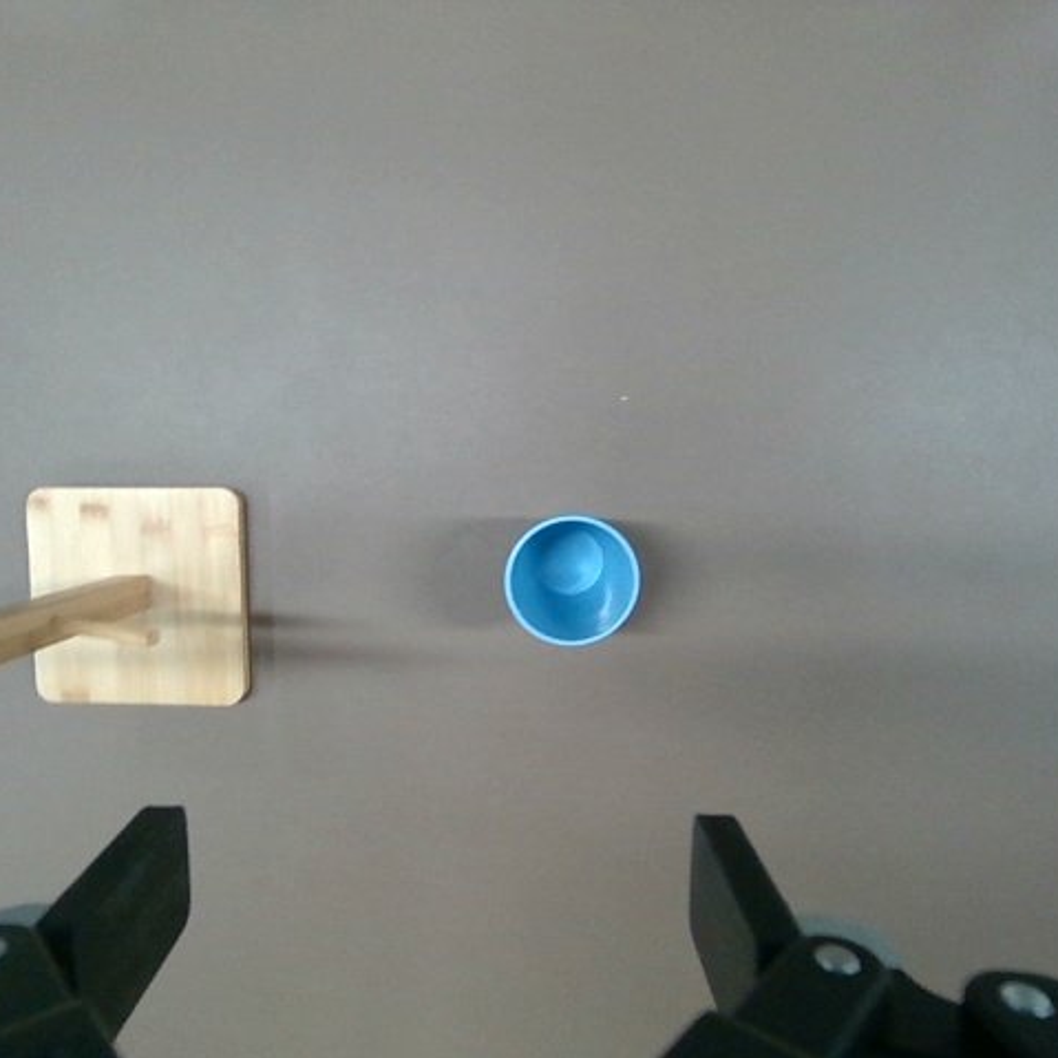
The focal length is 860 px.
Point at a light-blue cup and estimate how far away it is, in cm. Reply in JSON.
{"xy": [573, 568], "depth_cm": 60.7}
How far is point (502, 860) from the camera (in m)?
0.638
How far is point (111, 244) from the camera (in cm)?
61.6
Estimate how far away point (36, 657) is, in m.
0.640
